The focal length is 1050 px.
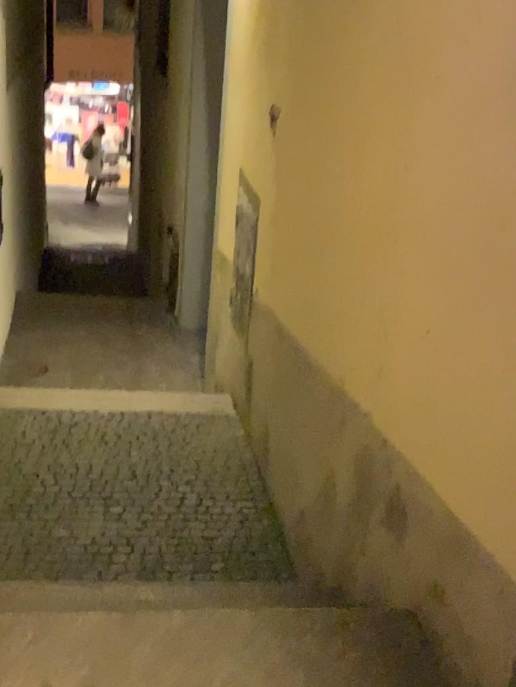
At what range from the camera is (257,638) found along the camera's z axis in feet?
7.56

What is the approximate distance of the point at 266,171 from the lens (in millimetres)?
4761

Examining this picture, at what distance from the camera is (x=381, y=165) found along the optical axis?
283cm

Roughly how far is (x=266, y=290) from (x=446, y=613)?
8.42 ft

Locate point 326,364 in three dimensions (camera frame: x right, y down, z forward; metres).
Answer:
(0.22, 0.07, 3.40)

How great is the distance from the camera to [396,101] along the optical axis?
8.84ft

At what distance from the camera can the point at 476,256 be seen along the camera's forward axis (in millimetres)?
2116

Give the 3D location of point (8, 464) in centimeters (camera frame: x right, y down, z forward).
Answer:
(-113, 55, 475)

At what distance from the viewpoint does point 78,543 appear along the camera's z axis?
157 inches

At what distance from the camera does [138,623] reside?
7.74 ft

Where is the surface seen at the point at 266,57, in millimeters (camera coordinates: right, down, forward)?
(43, -1282, 4865)

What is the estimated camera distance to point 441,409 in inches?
90.4

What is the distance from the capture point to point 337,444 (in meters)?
3.21
